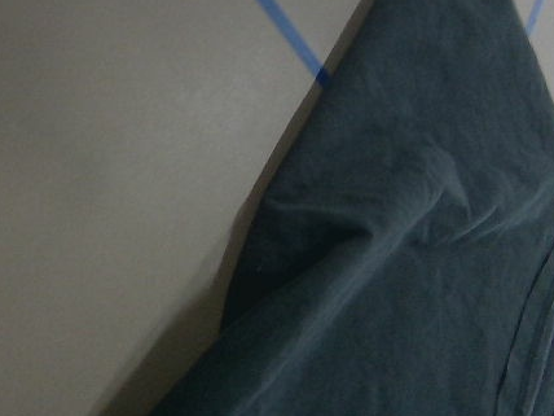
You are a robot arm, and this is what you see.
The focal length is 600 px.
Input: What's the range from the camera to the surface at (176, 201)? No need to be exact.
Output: 10 inches.
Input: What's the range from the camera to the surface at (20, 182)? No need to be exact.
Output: 8 inches.
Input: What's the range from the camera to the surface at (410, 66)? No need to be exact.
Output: 15 inches.
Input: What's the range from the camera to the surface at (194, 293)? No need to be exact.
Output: 10 inches.
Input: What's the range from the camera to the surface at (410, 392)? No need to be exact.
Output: 15 inches.
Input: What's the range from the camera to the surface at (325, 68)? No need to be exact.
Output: 13 inches.
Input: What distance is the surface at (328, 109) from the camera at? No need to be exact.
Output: 13 inches.
